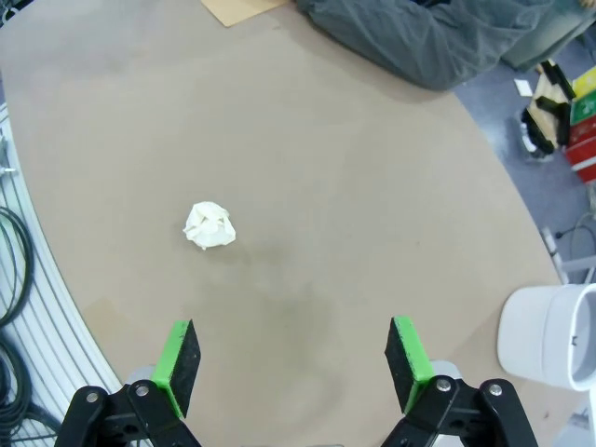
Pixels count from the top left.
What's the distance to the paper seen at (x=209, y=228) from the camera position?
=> Roughly 13.8 inches from the viewpoint.
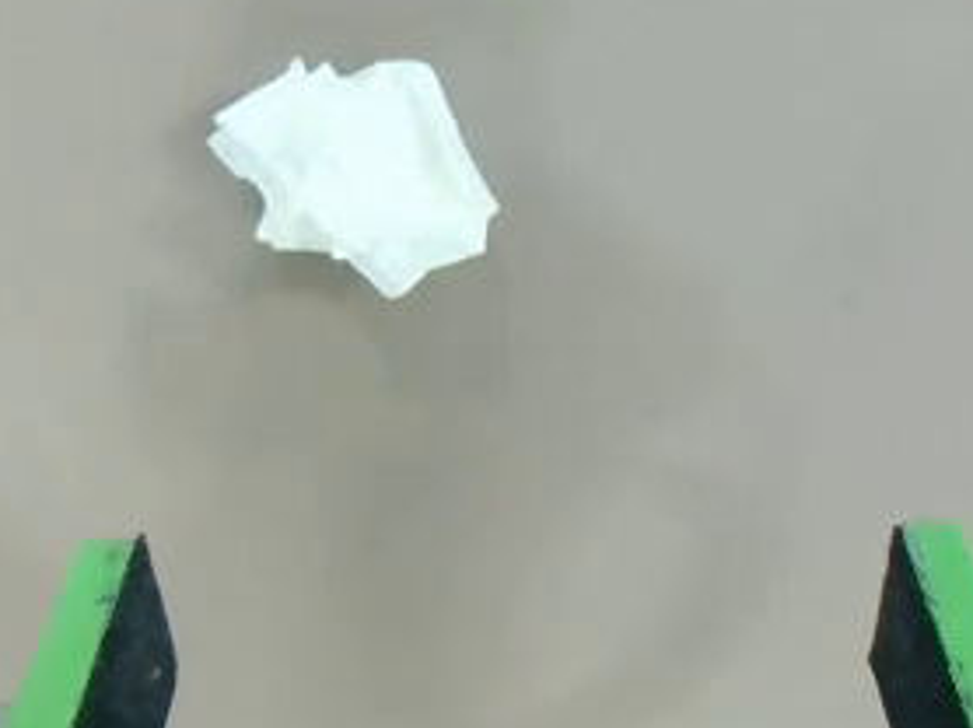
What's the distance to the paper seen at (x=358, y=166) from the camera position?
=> Roughly 12.4 inches from the viewpoint.
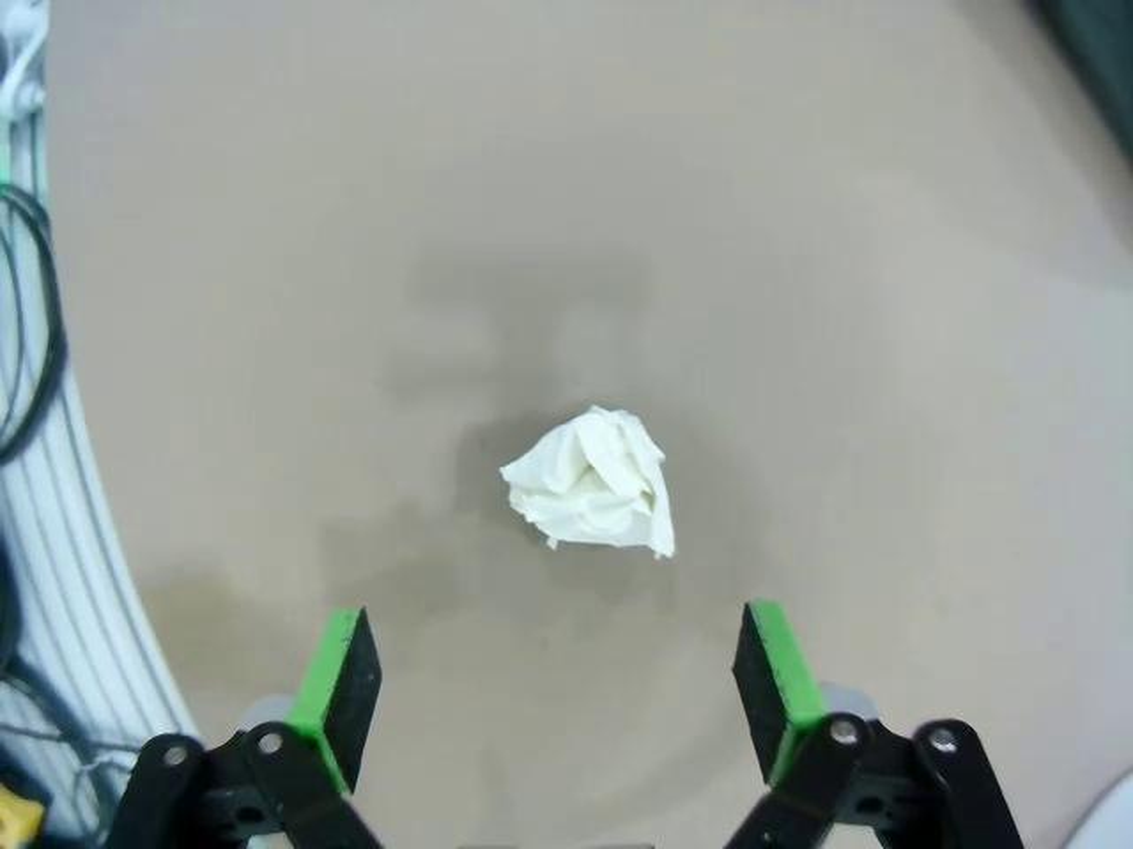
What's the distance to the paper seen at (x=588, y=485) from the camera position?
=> Roughly 7.8 inches from the viewpoint.
